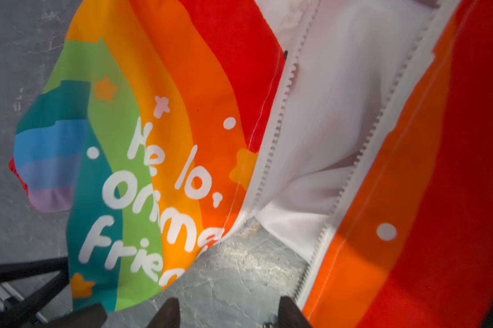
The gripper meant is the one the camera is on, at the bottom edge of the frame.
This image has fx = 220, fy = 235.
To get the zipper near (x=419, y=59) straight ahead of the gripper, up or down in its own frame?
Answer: Move the gripper up.
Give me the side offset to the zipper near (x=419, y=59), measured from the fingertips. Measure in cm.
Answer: Best guess: 8.8 centimetres to the right.
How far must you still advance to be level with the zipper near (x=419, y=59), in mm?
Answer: About 50 millimetres along the axis.
